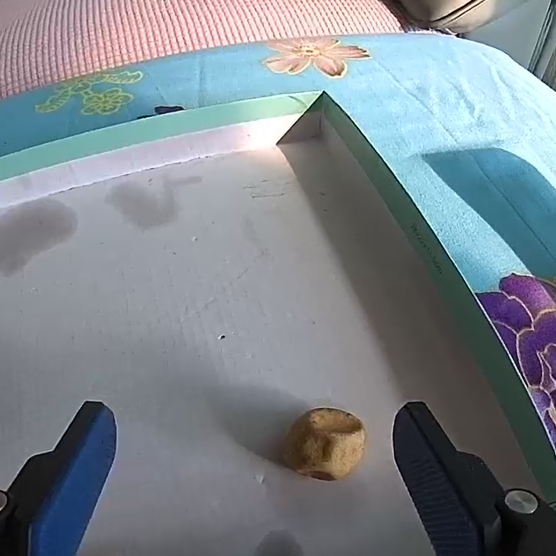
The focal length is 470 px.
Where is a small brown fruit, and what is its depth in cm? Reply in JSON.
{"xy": [327, 442], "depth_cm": 13.7}
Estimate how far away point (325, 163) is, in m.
0.249
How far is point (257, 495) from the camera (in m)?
0.149
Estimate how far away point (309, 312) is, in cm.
19.3
